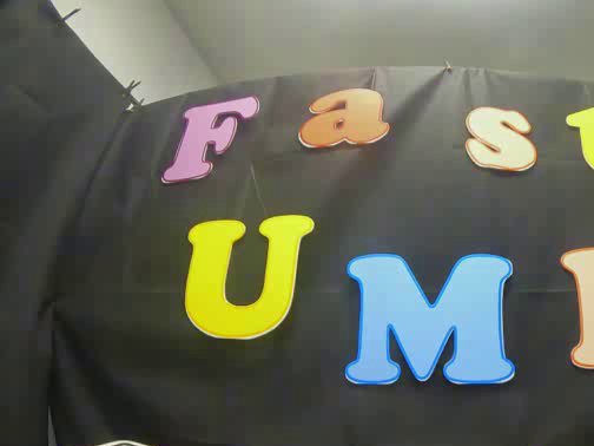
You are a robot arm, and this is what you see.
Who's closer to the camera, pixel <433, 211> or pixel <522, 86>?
pixel <433, 211>
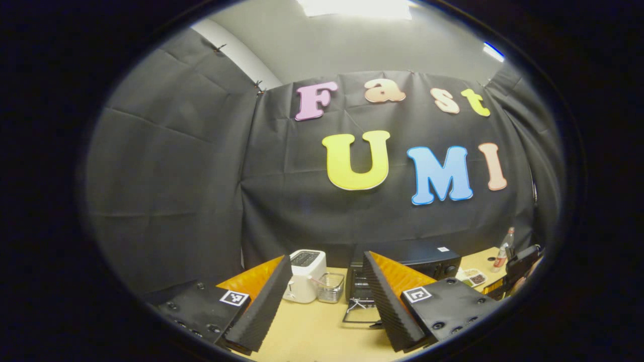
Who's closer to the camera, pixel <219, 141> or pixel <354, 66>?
pixel <219, 141>
